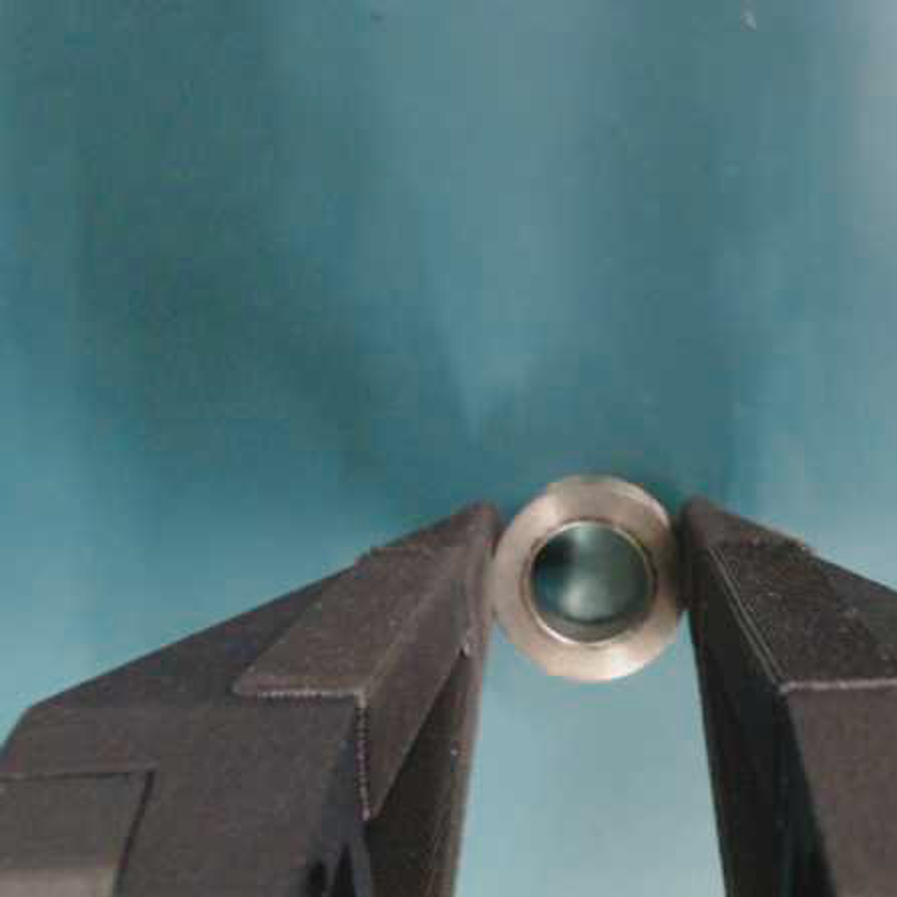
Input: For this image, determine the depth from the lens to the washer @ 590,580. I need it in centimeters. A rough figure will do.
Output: 16
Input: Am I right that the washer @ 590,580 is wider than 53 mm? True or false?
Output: false
